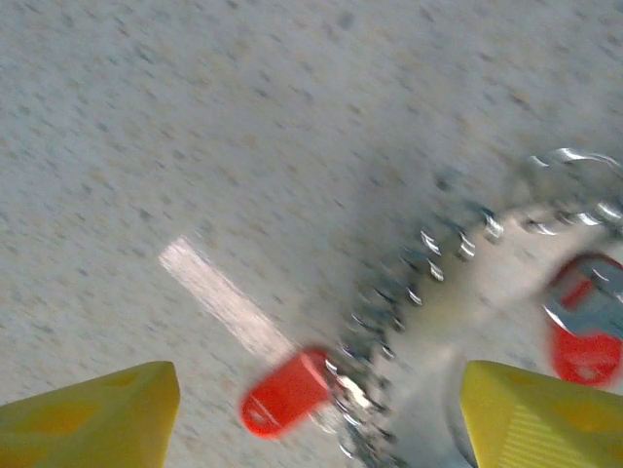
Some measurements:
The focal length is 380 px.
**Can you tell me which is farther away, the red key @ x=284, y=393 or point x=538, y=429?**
The red key @ x=284, y=393

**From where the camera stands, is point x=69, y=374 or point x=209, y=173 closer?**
Point x=209, y=173

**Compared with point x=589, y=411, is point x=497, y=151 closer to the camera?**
Nope

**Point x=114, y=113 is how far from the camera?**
~0.149m

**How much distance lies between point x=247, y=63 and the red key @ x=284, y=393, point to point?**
~0.126m

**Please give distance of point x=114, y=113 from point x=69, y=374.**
~0.119m

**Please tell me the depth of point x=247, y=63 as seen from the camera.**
~0.137m

